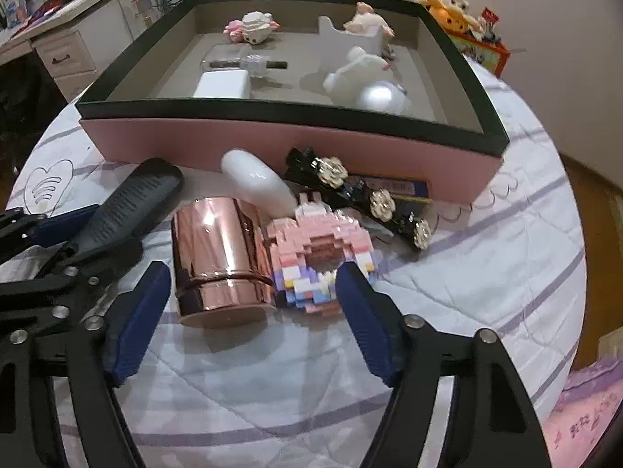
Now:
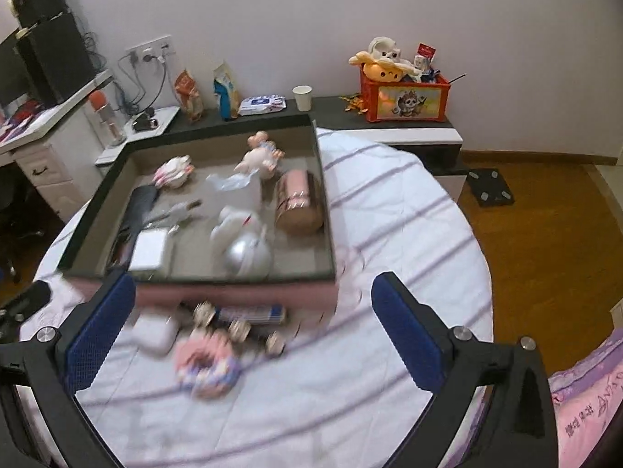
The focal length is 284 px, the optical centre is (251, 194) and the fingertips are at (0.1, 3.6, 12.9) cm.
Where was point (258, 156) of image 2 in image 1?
[374, 19]
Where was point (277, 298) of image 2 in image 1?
[422, 171]
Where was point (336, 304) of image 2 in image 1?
[477, 198]
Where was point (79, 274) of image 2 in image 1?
[115, 113]
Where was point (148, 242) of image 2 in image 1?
[219, 81]
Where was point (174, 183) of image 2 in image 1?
[255, 36]
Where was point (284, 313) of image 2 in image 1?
[427, 196]
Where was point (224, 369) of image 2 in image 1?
[366, 264]
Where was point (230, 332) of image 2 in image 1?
[372, 203]
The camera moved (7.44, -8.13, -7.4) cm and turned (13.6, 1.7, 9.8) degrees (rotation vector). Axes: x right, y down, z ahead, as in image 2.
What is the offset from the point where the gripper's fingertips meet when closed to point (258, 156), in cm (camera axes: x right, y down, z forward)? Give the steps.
Match in image 1: (374, 19)
Lens distortion: too large to triangulate
Depth by eye ≈ 31.8 cm
Right of the camera = (x - centre x) · depth / focal length = (258 - 251) · 31.8 / 284 = 0.8 cm
Down from the camera = (y - centre y) · depth / focal length = (156 - 194) · 31.8 / 284 = -4.3 cm
From the fingertips = (right, down, depth) - fingertips = (0.8, -4.3, 31.8) - (0.1, 3.6, 12.9) = (0.7, -7.9, 18.9) cm
Would the fingertips close on that exact spot? no
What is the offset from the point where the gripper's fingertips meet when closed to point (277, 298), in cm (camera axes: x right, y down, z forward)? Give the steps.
Match in image 1: (422, 171)
Lens distortion: too large to triangulate
Depth by eye ≈ 21.4 cm
Right of the camera ≈ 2.1 cm
Down from the camera ≈ 8.3 cm
From the fingertips = (right, down, depth) - fingertips = (2.1, 8.3, 21.4) - (0.1, 3.6, 12.9) = (2.0, 4.7, 8.5) cm
Would the fingertips close on that exact spot? no
